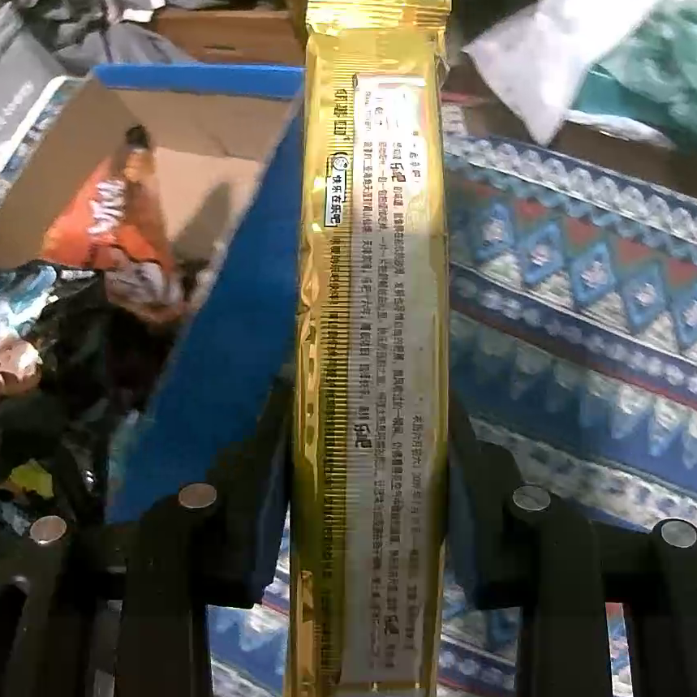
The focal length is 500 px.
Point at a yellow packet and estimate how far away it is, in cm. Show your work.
Position in the image: (374, 249)
Opposite edges: (297, 382), (446, 388)
Size in pixels = √((446 - 297)² + (388 - 382)²) = 149 px
Actual size ≈ 2.9 cm
Distance = focal length × actual size / size in pixels = 500 × 2.9 / 149 = 9.7 cm
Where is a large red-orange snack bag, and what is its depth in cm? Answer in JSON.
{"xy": [112, 224], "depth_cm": 23.8}
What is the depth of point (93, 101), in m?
0.355
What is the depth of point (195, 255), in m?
0.373
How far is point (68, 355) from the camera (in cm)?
12.7
